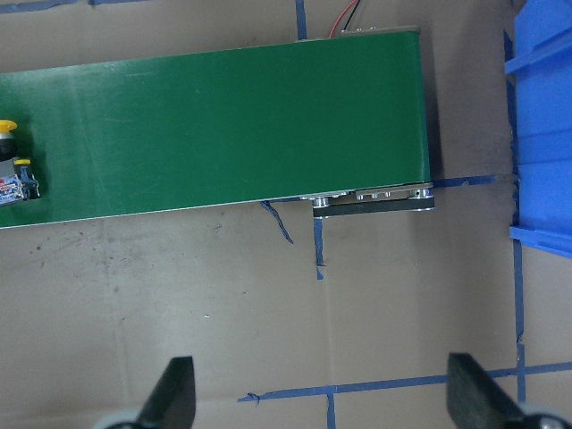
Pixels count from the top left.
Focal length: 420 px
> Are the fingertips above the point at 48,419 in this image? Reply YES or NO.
YES
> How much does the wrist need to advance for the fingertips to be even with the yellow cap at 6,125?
25.5cm
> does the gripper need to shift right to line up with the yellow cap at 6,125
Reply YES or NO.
NO
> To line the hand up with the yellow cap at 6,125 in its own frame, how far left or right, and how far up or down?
left: 28.6cm, then up: 11.7cm
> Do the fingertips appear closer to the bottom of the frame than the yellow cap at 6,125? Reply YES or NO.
YES
